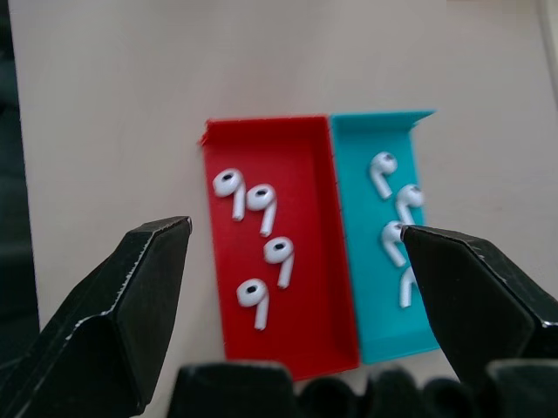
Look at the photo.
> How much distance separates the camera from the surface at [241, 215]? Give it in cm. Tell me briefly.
The z-distance from the camera to the surface at [241, 215] is 20.7 centimetres.
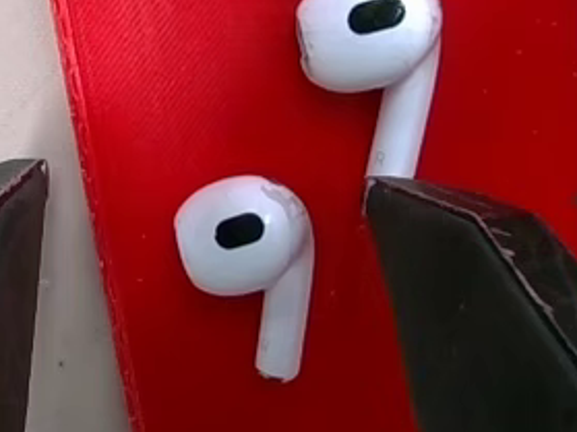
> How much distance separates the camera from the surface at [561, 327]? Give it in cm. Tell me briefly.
The z-distance from the camera to the surface at [561, 327] is 7.2 centimetres.
